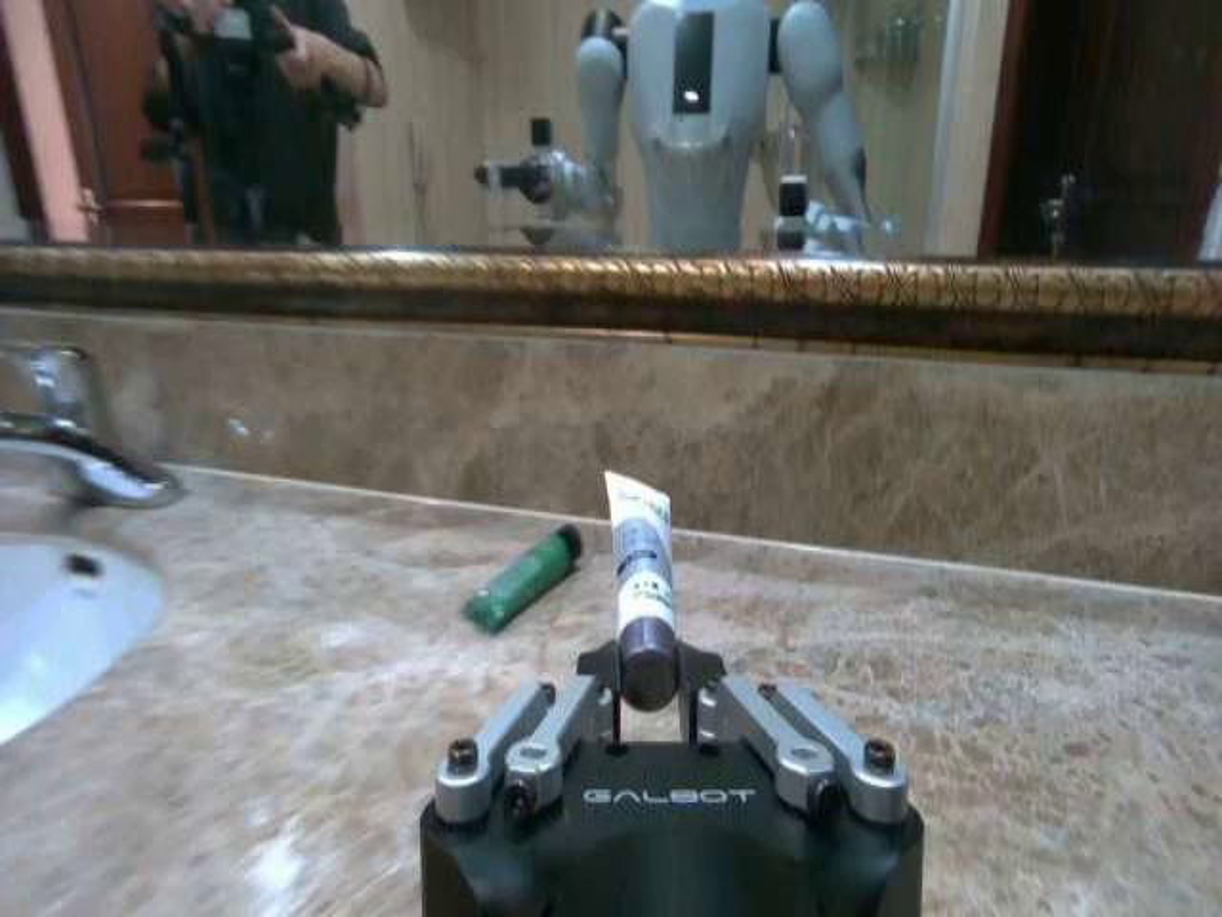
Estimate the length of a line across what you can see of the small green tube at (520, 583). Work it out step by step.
True size ≈ 9.8 cm
Edge pixels: (475, 622), (580, 535)
Size in the image = sqrt((580 - 475)^2 + (622 - 535)^2) = 136 px
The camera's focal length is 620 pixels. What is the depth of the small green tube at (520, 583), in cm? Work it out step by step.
Depth = focal length * true size / size in the image = 620 * 9.8 / 136 = 44.7 cm
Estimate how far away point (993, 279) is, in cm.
42.8
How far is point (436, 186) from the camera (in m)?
2.362
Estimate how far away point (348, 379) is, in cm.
60.1
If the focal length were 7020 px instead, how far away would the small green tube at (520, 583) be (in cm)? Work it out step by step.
Depth = focal length * true size / size in the image = 7020 * 9.8 / 136 = 505.9 cm
